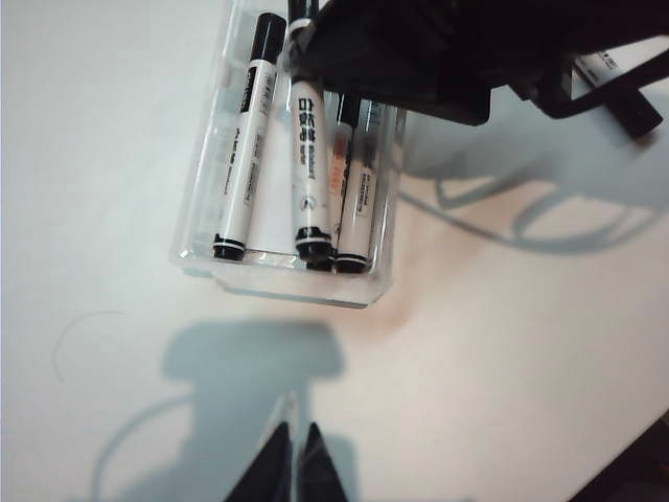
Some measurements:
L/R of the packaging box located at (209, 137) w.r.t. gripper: left
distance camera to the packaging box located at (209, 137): 26.4 centimetres
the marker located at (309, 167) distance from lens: 21.7 centimetres
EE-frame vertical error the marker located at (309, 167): up by 0.8 centimetres
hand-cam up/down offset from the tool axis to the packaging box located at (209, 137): up by 0.7 centimetres
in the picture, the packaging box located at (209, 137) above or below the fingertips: above
